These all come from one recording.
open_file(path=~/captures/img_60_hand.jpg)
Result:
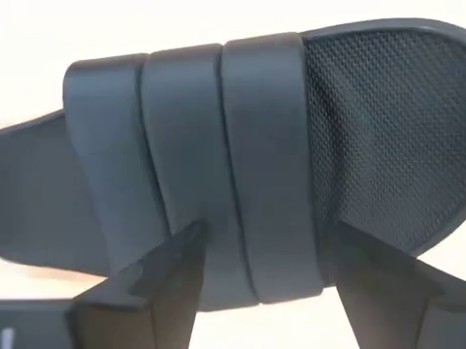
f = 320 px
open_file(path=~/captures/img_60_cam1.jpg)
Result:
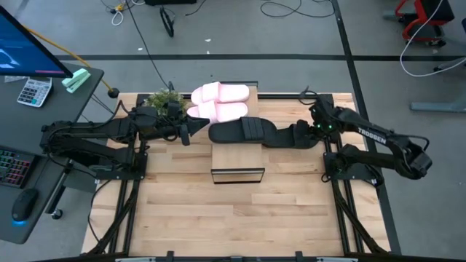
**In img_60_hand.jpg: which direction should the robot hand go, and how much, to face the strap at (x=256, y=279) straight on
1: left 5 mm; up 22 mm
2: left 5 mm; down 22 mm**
2: left 5 mm; down 22 mm

